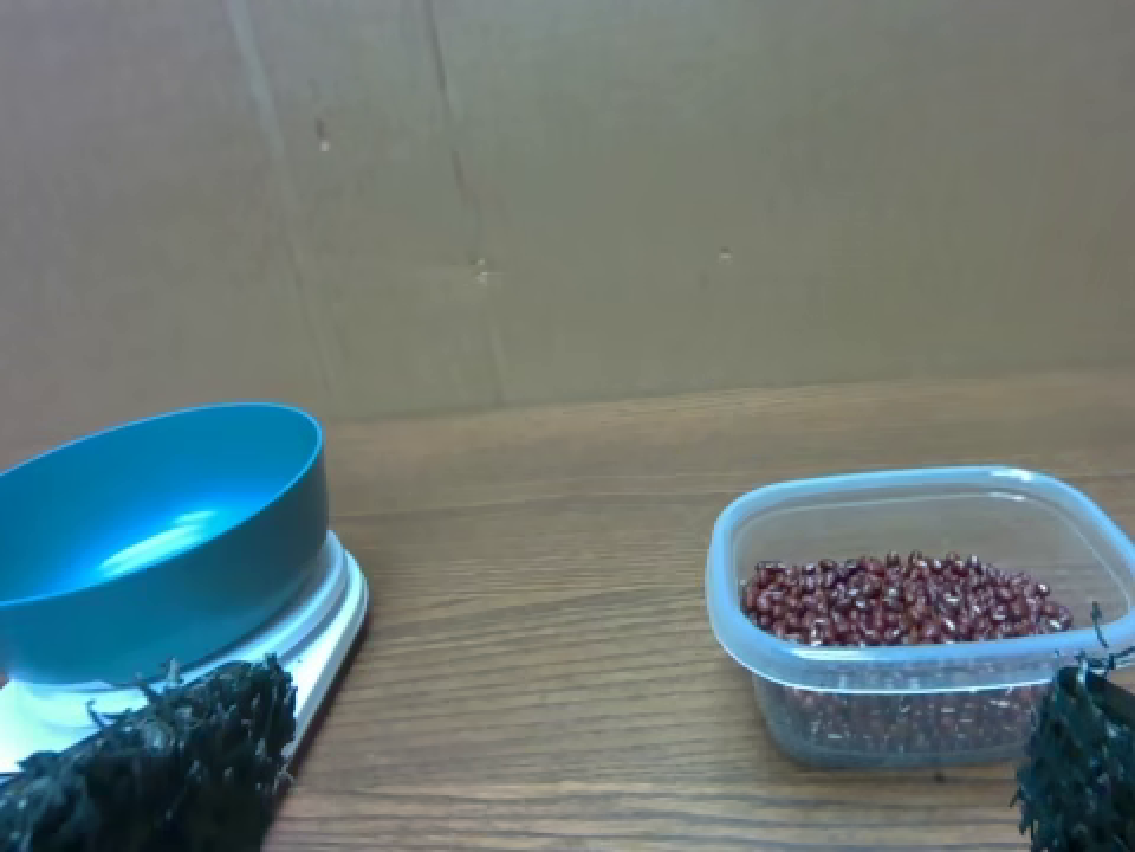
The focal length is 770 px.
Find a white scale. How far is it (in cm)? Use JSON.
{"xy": [31, 720], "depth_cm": 32.9}
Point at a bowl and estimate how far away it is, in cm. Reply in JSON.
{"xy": [883, 706], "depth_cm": 26.4}
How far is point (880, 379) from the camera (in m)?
0.625
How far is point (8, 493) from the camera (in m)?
0.367
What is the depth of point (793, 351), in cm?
62.4
